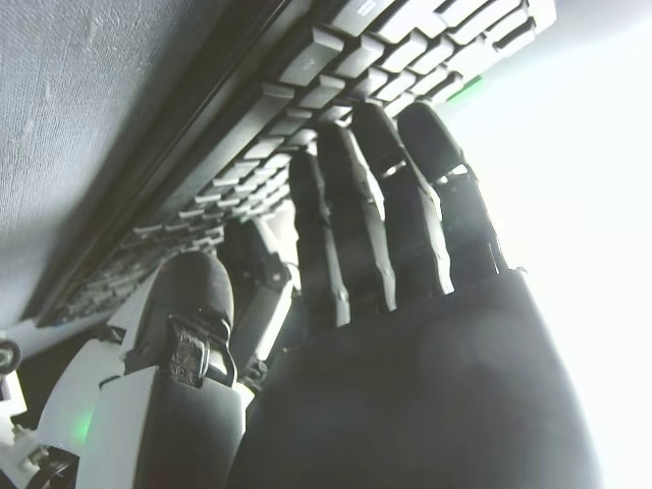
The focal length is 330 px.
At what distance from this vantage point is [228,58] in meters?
0.101

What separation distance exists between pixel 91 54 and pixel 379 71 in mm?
95

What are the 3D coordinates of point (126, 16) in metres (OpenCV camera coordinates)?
(-0.053, -0.058, 0.079)

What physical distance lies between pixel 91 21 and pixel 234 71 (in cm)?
3.7

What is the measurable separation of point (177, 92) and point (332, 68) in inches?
2.11

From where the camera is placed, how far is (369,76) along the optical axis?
0.428ft

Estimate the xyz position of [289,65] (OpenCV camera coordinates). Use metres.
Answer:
(-0.018, -0.060, 0.104)

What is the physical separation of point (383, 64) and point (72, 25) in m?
0.095

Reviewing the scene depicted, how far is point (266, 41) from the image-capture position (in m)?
0.097

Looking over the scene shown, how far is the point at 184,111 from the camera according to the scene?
0.382ft

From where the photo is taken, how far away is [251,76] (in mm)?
109

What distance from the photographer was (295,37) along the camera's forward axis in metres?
0.098

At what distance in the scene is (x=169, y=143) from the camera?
0.126 m

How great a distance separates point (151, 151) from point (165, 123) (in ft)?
0.052

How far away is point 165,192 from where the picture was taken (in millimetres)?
155

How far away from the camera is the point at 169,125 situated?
12.2cm

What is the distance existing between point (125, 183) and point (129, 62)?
0.231 ft

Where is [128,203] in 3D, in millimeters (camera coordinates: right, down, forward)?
(-103, -27, 157)
